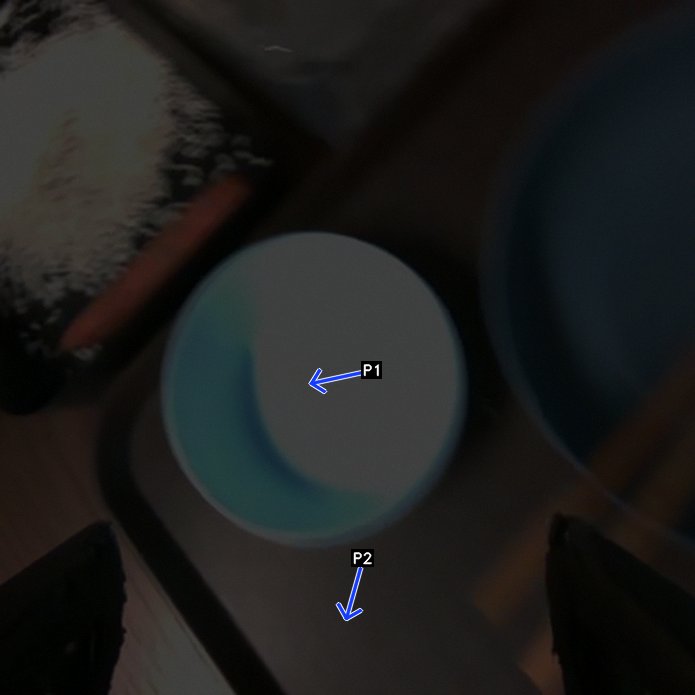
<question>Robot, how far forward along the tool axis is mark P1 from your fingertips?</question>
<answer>7.3 in</answer>
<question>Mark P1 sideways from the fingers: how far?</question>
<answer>Left by 0.2 in</answer>
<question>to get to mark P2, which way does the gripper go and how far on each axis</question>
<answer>Right by 0.4 in, down by 5.8 in, forward by 4.8 in</answer>
